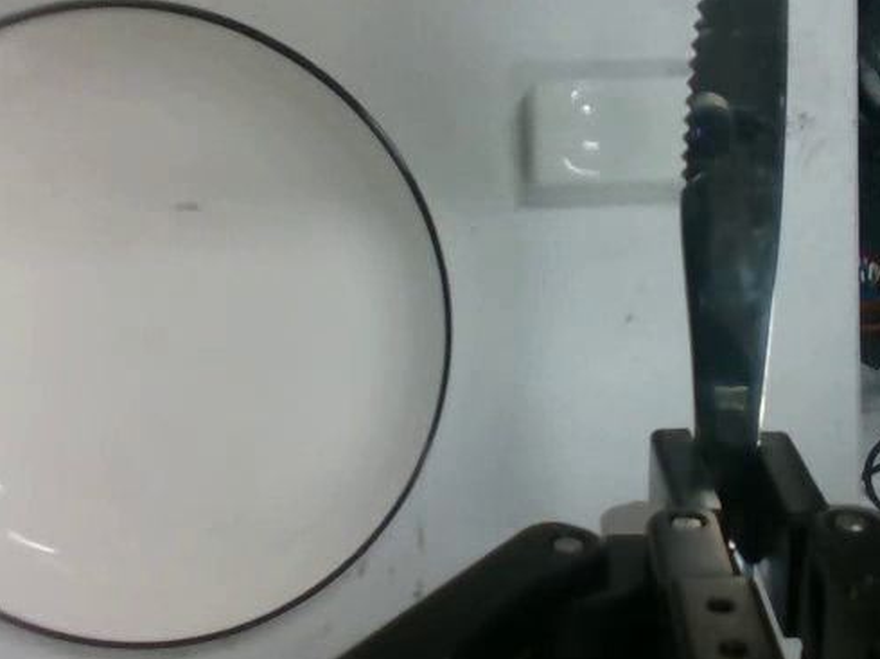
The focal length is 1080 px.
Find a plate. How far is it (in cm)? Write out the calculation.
Position in the image: (167, 316)
Endpoints: (209, 13), (209, 638)
Size in the image = 638 − 13 = 625 px
Physical size ≈ 17.7 cm
Distance = focal length × physical size ÷ size in the image = 1080 × 17.7 ÷ 625 = 30.6 cm
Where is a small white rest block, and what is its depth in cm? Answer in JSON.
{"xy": [597, 137], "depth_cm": 31.2}
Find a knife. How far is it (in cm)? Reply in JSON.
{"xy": [739, 175], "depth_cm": 17.0}
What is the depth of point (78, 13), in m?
0.30
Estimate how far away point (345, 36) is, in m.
0.32
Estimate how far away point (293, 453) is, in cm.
32.3
